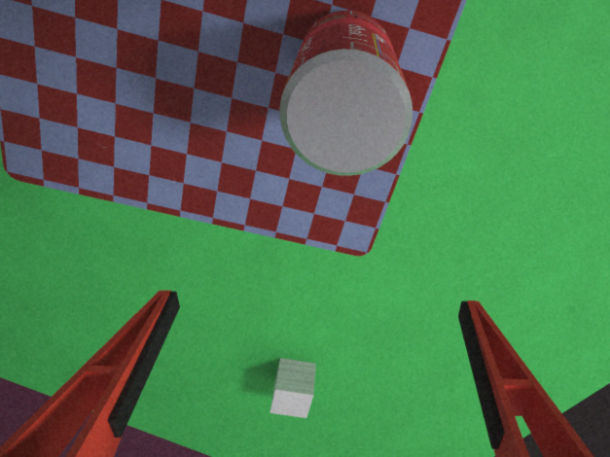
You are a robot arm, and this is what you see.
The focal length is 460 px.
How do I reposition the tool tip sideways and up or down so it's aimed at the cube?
2.0 inches left, then 12.2 inches down.
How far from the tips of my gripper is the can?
4.5 inches.
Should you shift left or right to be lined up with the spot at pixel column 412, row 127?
Right.
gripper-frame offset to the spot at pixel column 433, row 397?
4.0 inches right, then 14.7 inches down, then 9.0 inches forward.
